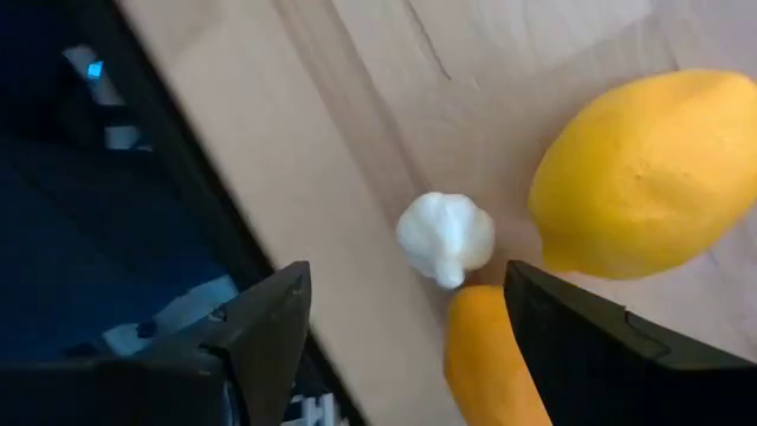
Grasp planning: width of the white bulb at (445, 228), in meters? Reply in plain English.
Best guess: 0.033m.
